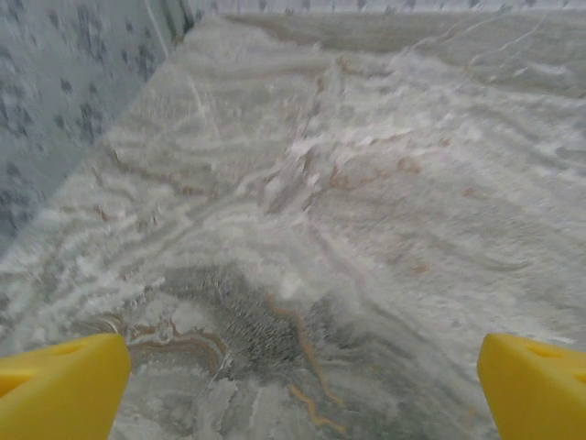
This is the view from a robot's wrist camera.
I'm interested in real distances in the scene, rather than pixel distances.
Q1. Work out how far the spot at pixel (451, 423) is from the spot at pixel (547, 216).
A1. The spot at pixel (451, 423) and the spot at pixel (547, 216) sit about 12.3 centimetres from each other.

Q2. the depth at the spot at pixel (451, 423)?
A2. The spot at pixel (451, 423) has a depth from the camera of 13.9 centimetres.

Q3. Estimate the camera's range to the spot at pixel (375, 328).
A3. The distance from the camera to the spot at pixel (375, 328) is 16.6 centimetres.

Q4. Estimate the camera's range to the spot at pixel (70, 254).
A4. The spot at pixel (70, 254) sits 21.4 centimetres from the camera.

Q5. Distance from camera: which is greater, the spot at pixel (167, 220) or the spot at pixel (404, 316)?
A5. Checking the spot at pixel (167, 220) against the spot at pixel (404, 316), the farther from the camera turns out to be the spot at pixel (167, 220).

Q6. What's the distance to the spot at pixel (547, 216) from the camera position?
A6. The estimated depth of the spot at pixel (547, 216) from the camera is 19.3 centimetres.

